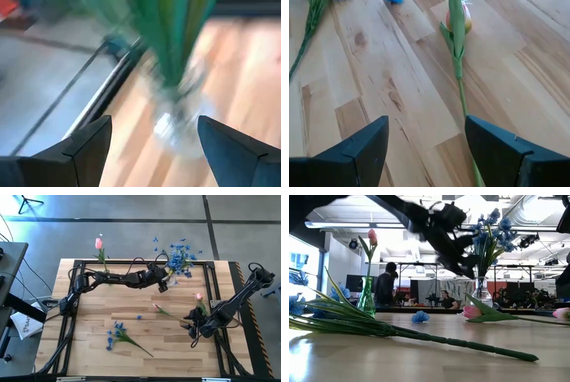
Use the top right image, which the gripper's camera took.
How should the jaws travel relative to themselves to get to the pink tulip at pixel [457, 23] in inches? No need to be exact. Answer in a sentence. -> The move that takes the tool tip to the pink tulip at pixel [457, 23], in its own frame, is 2 in to the right, 3 in up and 5 in forward.
